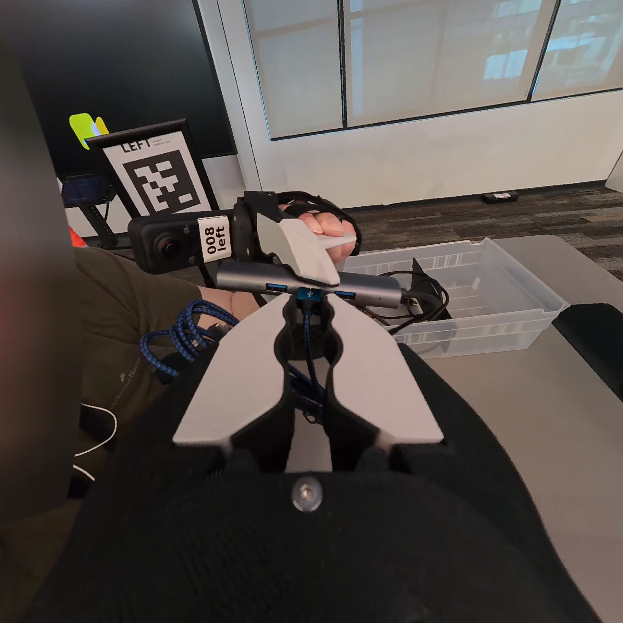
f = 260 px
From where this photo was taken, how far away is the surface at (322, 177)?
(a) 265 centimetres (b) 538 centimetres
Answer: (a) 265 centimetres
Tell me the distance from the camera to the surface at (507, 140).
(a) 112 centimetres (b) 237 centimetres
Answer: (b) 237 centimetres
What's the depth of the surface at (417, 52) in this frame?
(a) 46 centimetres (b) 208 centimetres (c) 22 centimetres (d) 98 centimetres
Answer: (b) 208 centimetres
checking depth order, the blue USB plug located at (309, 293) or the surface at (348, 106) nearer the camera?
(a) the blue USB plug located at (309, 293) (b) the surface at (348, 106)
Answer: (a) the blue USB plug located at (309, 293)
Looking at this photo, what's the depth of the surface at (109, 514)?
(a) 2 centimetres (b) 3 centimetres (c) 5 centimetres
Answer: (c) 5 centimetres
What's the 3D distance the blue USB plug located at (309, 293) to the framed marker sign located at (158, 178)?
(a) 49 centimetres (b) 81 centimetres
Answer: (b) 81 centimetres
Say how far the surface at (417, 52) is from the surface at (592, 222).
(a) 1683 centimetres (b) 194 centimetres (c) 819 centimetres (d) 398 centimetres
Answer: (b) 194 centimetres
The framed marker sign located at (158, 178) or the surface at (254, 79): which one is farther away from the camera?
(a) the framed marker sign located at (158, 178) (b) the surface at (254, 79)
Answer: (b) the surface at (254, 79)
